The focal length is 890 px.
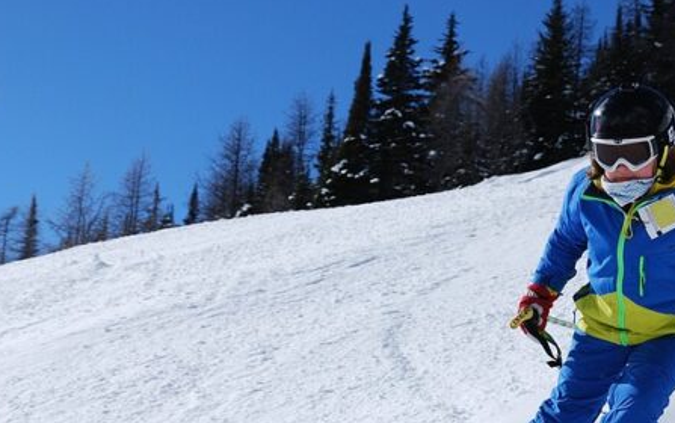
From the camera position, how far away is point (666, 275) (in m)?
3.25

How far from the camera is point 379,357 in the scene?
5488 mm

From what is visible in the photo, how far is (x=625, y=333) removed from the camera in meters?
3.29

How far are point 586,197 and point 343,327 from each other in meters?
3.01

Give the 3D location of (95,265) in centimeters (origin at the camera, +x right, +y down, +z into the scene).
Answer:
(-266, 62, 1004)

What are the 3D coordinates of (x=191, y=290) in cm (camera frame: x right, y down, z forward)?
(-128, 71, 790)

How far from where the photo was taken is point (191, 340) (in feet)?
20.7

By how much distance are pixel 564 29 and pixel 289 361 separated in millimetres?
40886

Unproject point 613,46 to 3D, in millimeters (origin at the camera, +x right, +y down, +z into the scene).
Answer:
(13912, -8177, 45611)

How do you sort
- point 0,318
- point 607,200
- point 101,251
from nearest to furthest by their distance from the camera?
point 607,200, point 0,318, point 101,251

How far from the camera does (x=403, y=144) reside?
128ft

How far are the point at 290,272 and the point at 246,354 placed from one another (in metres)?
2.34

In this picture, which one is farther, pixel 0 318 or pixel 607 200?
pixel 0 318

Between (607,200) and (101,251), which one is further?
(101,251)

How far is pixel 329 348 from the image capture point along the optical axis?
5.78 m

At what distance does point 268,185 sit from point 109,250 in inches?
1786

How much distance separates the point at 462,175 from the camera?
45571mm

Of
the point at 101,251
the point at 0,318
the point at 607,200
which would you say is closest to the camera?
the point at 607,200

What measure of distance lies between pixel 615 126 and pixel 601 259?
51 cm

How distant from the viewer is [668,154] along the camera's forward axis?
131 inches

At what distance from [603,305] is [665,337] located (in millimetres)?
261

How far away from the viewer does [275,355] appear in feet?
18.9
